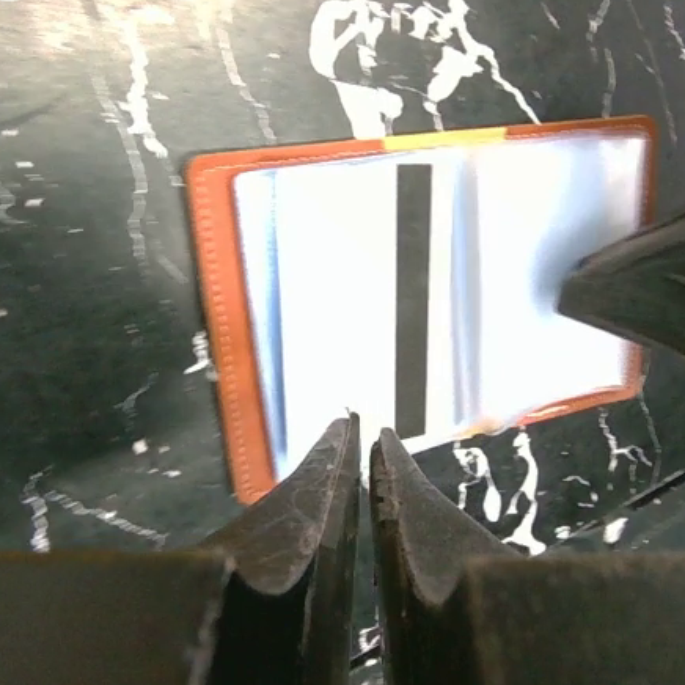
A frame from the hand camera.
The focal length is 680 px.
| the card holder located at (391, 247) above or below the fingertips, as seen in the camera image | above |
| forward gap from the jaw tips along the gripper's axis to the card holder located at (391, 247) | 7.1 cm |
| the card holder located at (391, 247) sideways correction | right: 0.8 cm |
